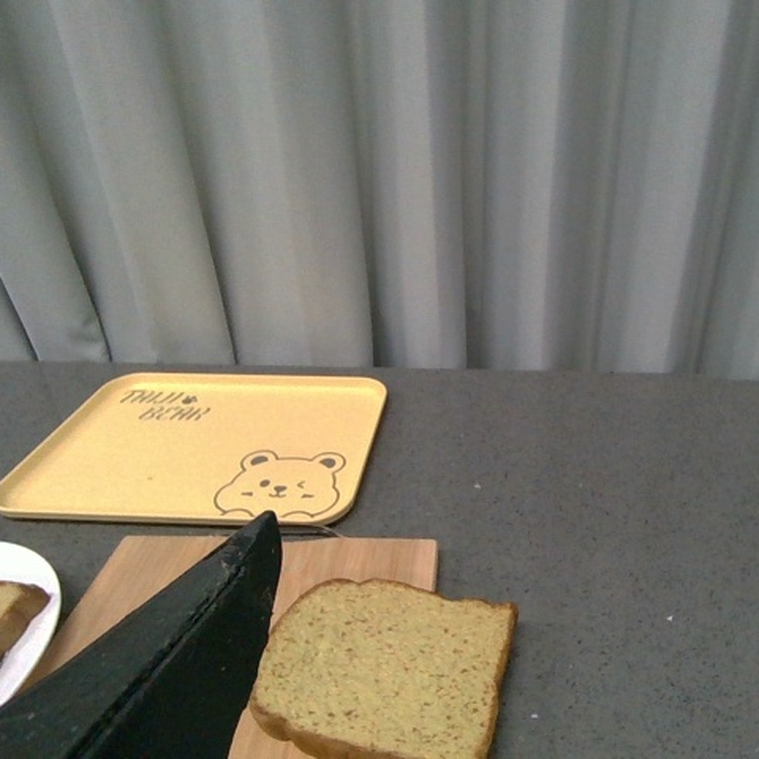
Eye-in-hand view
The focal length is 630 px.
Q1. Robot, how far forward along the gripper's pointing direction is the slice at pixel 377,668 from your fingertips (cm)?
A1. 15.5

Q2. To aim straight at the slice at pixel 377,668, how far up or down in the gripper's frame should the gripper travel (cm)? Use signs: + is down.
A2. 25.1

